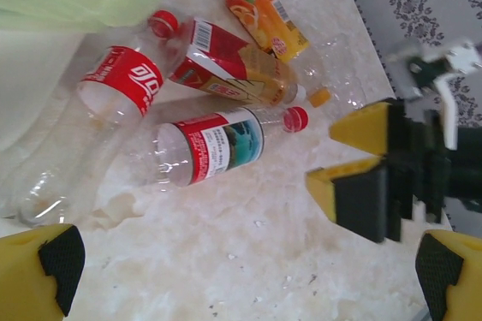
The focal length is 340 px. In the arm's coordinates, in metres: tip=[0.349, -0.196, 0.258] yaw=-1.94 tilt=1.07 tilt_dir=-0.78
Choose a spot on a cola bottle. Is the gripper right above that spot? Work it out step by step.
Cola bottle: at (120, 84)
Where the gripper would land: (69, 275)
Gap right in the picture ~ -0.007 m, after correcting for the viewing angle (in raw pixels, the point is right of the landing spot)
Gap up in the picture ~ 0.145 m
Picture right, in the arm's axes = (cos(yaw), sin(yaw)) = (cos(-1.94), sin(-1.94)) = (-0.361, -0.933)
Picture up, in the arm's axes = (-sin(yaw), cos(yaw)) = (0.933, -0.361)
Move = gap right * picture right + gap up * picture up = -0.007 * (-0.361, -0.933) + 0.145 * (0.933, -0.361) = (0.138, -0.046) m
Target = tip + move = (0.349, -0.196) + (0.138, -0.046) = (0.487, -0.242) m
Length of the move = sqrt(0.138**2 + (-0.046)**2) = 0.145 m
Lined up (within 0.02 m)? 0.145 >= 0.02, so no
